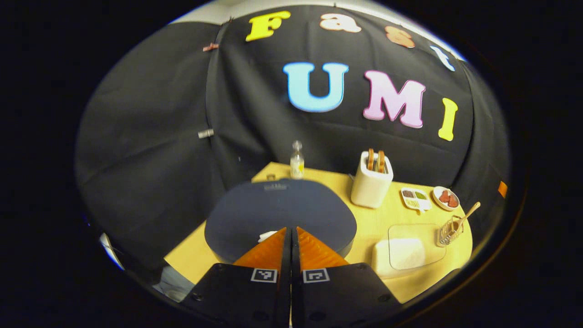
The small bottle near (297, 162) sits 65.3 centimetres from the camera.
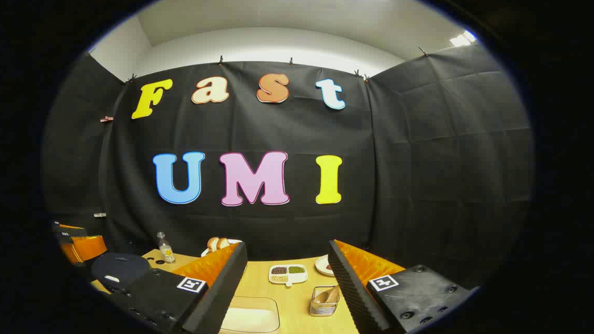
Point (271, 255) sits 82.1 centimetres from the camera.
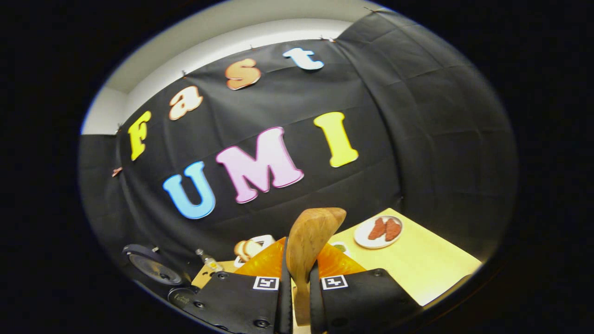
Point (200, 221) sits 66.3 centimetres from the camera.
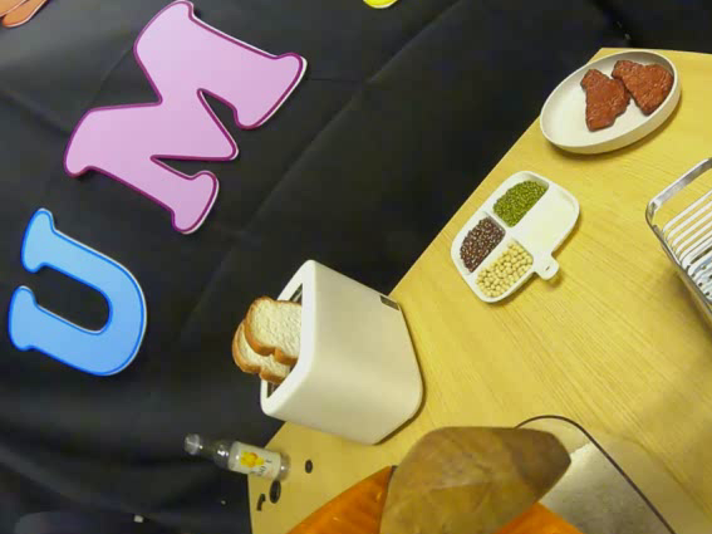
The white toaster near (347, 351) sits 41.1 centimetres from the camera.
